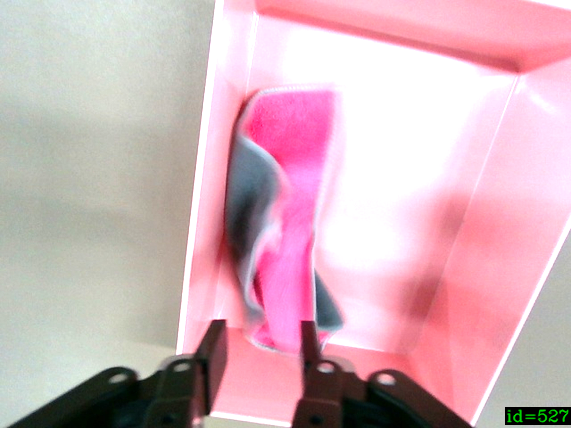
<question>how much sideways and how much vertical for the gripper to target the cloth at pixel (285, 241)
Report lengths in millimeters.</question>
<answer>Right: 11 mm, then up: 22 mm.</answer>
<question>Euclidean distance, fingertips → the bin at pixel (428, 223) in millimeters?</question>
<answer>Approximately 226 mm.</answer>
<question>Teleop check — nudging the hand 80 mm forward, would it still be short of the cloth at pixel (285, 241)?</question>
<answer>Yep.</answer>
